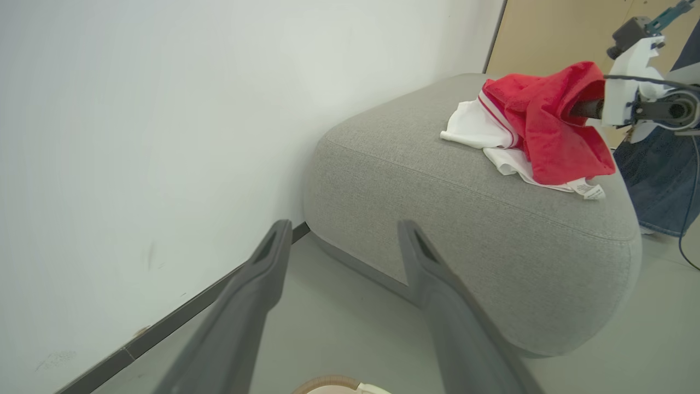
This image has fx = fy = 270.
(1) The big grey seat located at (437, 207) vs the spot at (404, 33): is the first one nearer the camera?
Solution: Yes.
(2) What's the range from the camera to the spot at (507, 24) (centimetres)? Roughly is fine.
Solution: Approximately 147 centimetres.
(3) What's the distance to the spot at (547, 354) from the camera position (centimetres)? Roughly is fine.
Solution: 39 centimetres.
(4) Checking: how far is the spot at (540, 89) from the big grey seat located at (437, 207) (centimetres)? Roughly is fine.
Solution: roughly 21 centimetres
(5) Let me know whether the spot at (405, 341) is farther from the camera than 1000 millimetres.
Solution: No.
